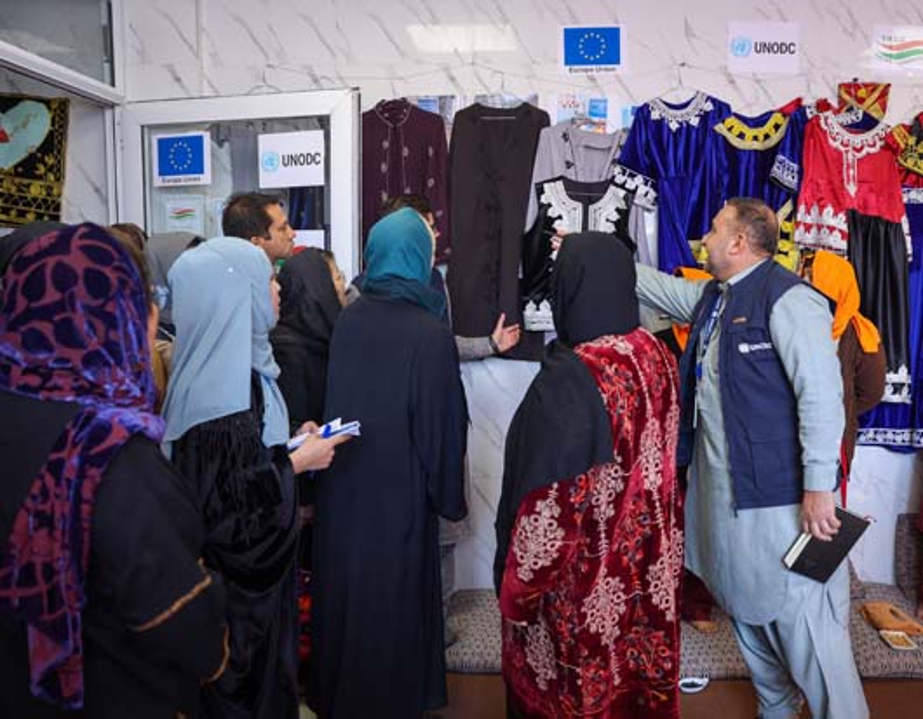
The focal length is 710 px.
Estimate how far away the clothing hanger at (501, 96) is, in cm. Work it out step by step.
Opposite edges: (476, 99), (503, 73)
Physical size ≈ 16.0 cm
Size in the image = √((503 - 476)² + (99 - 73)²) = 37 px
Depth = focal length × physical size / size in the image = 710 × 16.0 / 37 = 307.0 cm
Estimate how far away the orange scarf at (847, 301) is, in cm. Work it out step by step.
Opposite edges: (822, 249), (863, 352)
Physical size ≈ 39.8 cm
Size in the image = √((863 - 822)² + (352 - 249)²) = 111 px
Depth = focal length × physical size / size in the image = 710 × 39.8 / 111 = 254.6 cm
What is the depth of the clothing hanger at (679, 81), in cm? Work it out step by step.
Opposite edges: (678, 61), (678, 104)
Physical size ≈ 18.3 cm
Size in the image = 104 - 61 = 43 px
Depth = focal length × physical size / size in the image = 710 × 18.3 / 43 = 302.2 cm
